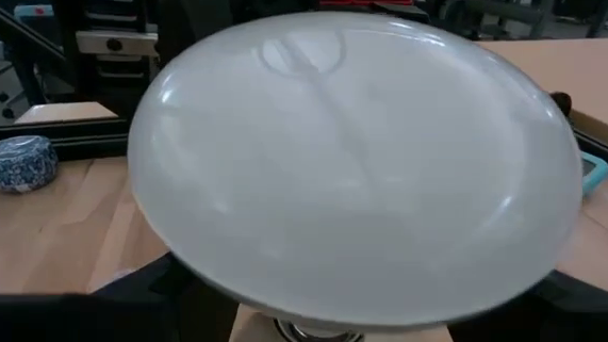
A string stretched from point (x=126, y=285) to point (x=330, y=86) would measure 6 cm.
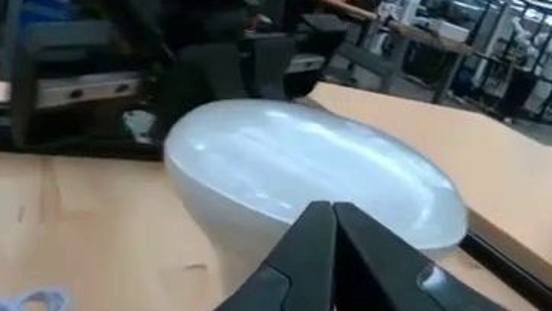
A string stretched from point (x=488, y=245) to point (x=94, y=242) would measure 40 cm.
